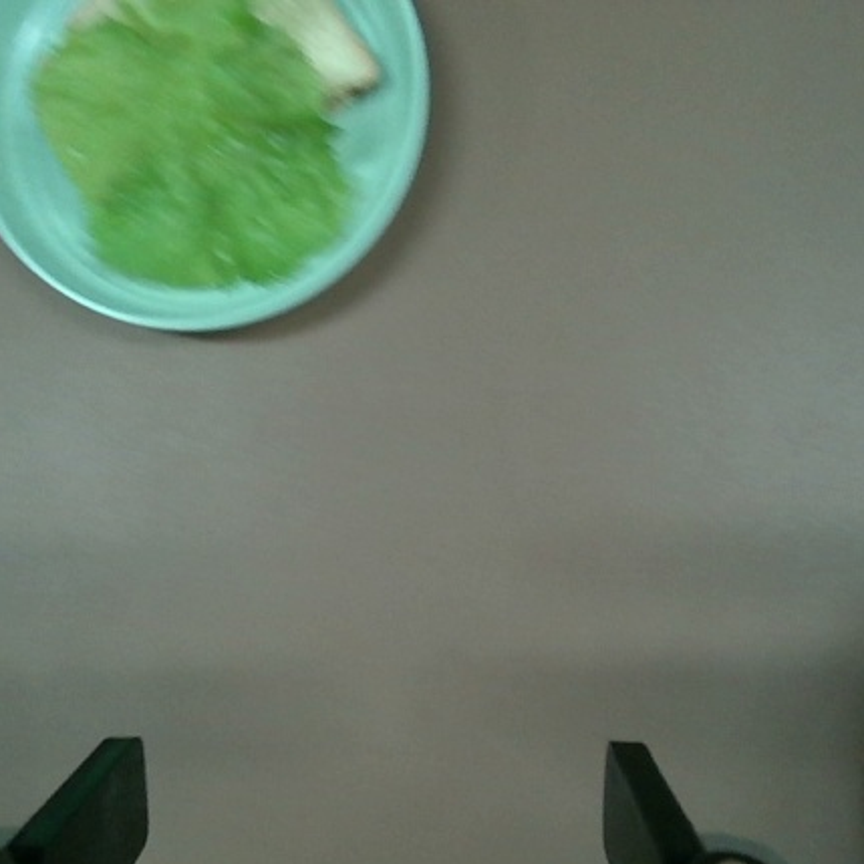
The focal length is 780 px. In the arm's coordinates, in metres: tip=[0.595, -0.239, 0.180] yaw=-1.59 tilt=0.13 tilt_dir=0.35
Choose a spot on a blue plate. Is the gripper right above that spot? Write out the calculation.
Blue plate: pixel (29, 200)
Spot straight below the gripper: (420, 644)
Error right in the picture ≈ -0.165 m
Error up in the picture ≈ 0.196 m
Picture right, in the arm's axes = (cos(yaw), sin(yaw)) = (cos(-1.59), sin(-1.59)) = (-0.019, -1.000)
Picture up, in the arm's axes = (-sin(yaw), cos(yaw)) = (1.000, -0.019)
Move = error right · picture right + error up · picture up = -0.165 · (-0.019, -1.000) + 0.196 · (1.000, -0.019) = (0.199, 0.161) m
Goal = tip + move = (0.595, -0.239) + (0.199, 0.161) = (0.794, -0.078) m
Length of the move = √(0.199² + 0.161²) = 0.256 m
Lined up (within 0.02 m)? 0.256 ≥ 0.02, so no
